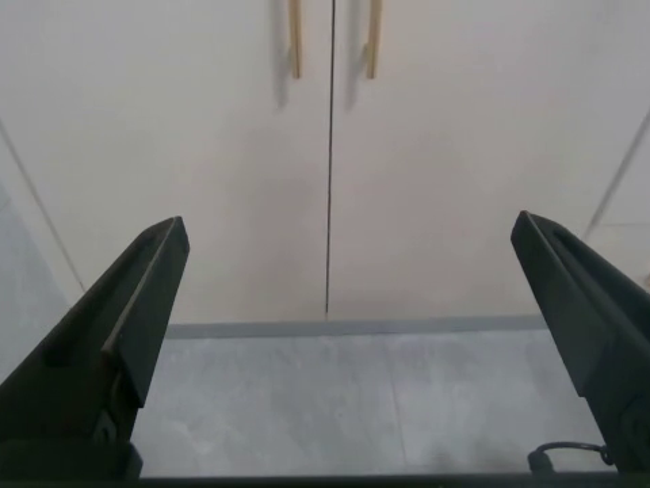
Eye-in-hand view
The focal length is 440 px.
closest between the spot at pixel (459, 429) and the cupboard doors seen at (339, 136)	The cupboard doors seen at (339, 136)
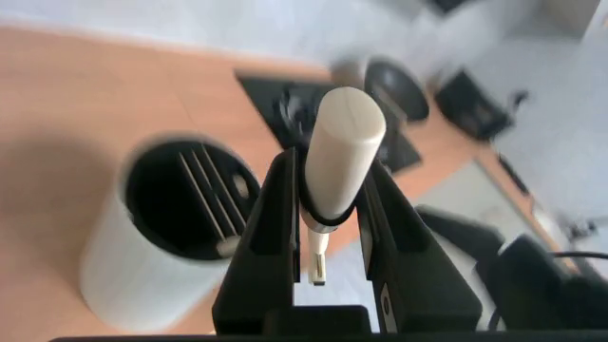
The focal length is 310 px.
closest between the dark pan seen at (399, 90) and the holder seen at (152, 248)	The holder
